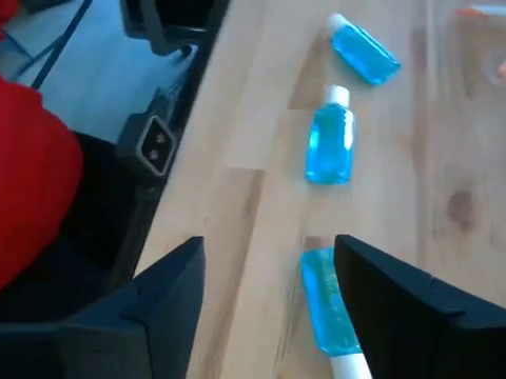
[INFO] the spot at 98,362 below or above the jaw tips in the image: below
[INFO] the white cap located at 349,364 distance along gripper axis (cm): 6.3
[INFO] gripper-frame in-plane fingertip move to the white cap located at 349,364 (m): right: 0.056 / down: 0.121
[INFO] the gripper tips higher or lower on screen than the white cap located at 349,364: higher
